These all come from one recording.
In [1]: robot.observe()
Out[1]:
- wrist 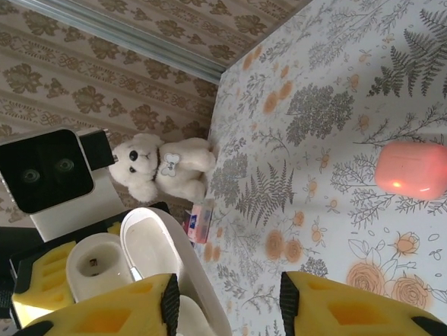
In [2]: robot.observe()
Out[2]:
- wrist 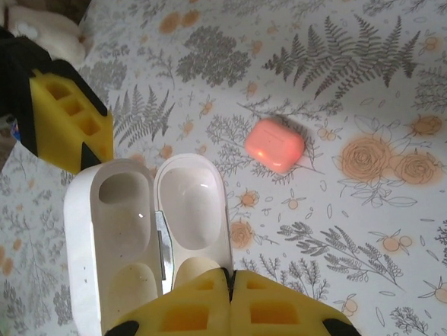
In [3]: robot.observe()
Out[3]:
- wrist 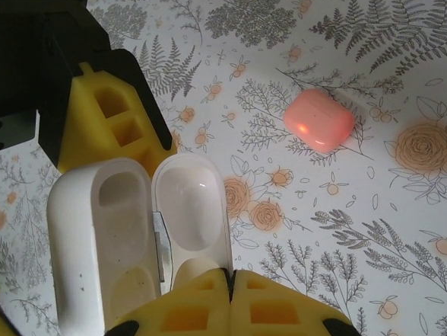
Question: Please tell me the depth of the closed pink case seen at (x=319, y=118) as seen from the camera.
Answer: 0.257 m

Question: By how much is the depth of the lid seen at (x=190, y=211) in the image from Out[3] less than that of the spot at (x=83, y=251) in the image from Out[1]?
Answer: 0.034 m

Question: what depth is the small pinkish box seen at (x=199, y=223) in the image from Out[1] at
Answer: 0.596 m

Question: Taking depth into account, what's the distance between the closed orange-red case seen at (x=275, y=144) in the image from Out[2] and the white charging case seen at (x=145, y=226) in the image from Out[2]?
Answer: 0.220 m

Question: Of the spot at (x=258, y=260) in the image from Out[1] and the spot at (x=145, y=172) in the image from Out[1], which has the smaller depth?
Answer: the spot at (x=258, y=260) in the image from Out[1]

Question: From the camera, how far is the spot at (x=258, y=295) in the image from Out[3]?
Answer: 0.073 m

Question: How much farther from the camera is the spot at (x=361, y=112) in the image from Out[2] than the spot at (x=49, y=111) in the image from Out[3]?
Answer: 0.169 m

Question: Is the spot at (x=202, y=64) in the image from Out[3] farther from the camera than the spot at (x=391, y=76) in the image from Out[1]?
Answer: yep

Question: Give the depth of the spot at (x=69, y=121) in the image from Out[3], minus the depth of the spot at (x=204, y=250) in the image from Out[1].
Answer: -0.494 m

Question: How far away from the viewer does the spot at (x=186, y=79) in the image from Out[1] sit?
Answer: 0.812 m

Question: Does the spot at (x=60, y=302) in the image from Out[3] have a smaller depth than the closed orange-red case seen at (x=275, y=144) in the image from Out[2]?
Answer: yep

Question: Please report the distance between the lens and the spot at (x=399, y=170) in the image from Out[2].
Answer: 0.252 m

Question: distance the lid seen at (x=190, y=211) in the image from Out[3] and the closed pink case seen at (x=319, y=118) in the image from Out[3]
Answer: 0.199 m

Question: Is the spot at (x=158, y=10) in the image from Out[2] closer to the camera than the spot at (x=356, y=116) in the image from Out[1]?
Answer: nope

